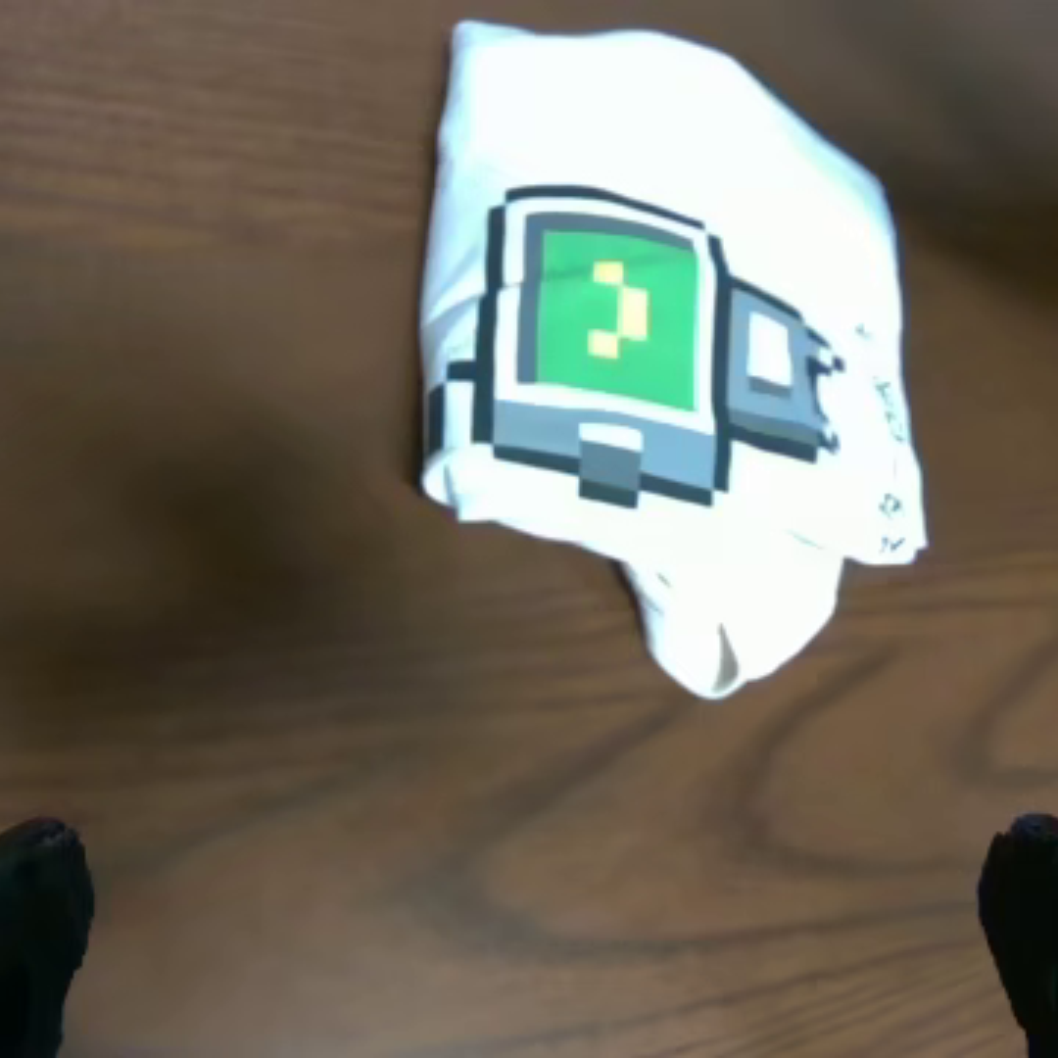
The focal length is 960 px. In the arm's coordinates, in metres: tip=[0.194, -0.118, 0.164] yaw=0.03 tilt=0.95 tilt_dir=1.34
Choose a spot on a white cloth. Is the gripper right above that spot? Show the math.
White cloth: pixel (662, 318)
Spot straight below the gripper: (307, 940)
Offset right in the picture ≈ 0.086 m
Offset up in the picture ≈ 0.183 m
Picture right, in the arm's axes = (cos(yaw), sin(yaw)) = (cos(0.03), sin(0.03)) = (1.000, 0.030)
Picture up, in the arm's axes = (-sin(yaw), cos(yaw)) = (-0.030, 1.000)
Move = offset right · picture right + offset up · picture up = 0.086 · (1.000, 0.030) + 0.183 · (-0.030, 1.000) = (0.081, 0.186) m
Goal = tip + move = (0.194, -0.118) + (0.081, 0.186) = (0.275, 0.068) m
Length of the move = √(0.081² + 0.186²) = 0.203 m
Lined up (within 0.02 m)? 0.203 ≥ 0.02, so no
